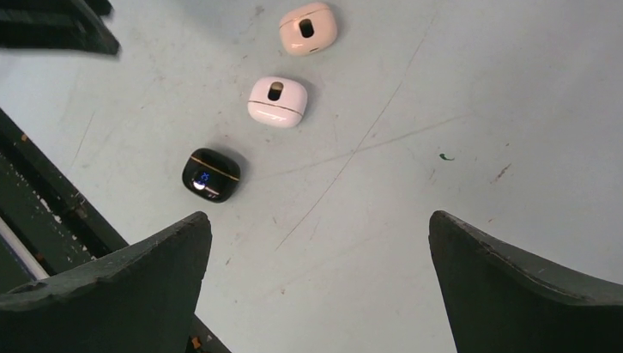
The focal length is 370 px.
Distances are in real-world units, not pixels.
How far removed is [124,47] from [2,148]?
0.611ft

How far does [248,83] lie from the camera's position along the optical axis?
0.369m

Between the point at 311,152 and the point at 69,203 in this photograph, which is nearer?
the point at 311,152

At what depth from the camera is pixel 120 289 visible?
0.278 feet

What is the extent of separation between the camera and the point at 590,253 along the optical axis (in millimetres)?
276

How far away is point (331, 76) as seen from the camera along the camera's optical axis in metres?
0.350

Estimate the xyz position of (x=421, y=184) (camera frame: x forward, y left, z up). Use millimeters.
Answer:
(315, -95, -7)

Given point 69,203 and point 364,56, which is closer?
point 364,56

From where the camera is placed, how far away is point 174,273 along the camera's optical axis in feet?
0.373

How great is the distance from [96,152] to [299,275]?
0.257 m

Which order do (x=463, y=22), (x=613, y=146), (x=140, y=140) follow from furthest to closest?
(x=140, y=140)
(x=463, y=22)
(x=613, y=146)

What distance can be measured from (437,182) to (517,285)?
241mm

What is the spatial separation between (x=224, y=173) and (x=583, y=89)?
0.314m

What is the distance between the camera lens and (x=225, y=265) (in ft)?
1.125

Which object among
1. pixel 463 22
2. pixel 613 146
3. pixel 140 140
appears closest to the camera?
pixel 613 146

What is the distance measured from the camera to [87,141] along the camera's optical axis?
0.403 metres

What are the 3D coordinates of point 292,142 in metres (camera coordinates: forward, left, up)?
(0.348, 0.018, 0.032)

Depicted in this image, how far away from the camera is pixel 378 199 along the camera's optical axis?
1.053 ft

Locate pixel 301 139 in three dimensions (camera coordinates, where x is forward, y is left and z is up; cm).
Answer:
(34.6, 0.9, 3.5)

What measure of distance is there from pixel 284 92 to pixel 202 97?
0.322 ft

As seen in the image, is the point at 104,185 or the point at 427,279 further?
the point at 104,185

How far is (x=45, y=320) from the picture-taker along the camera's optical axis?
0.062 meters

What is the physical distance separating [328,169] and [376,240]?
0.075 m
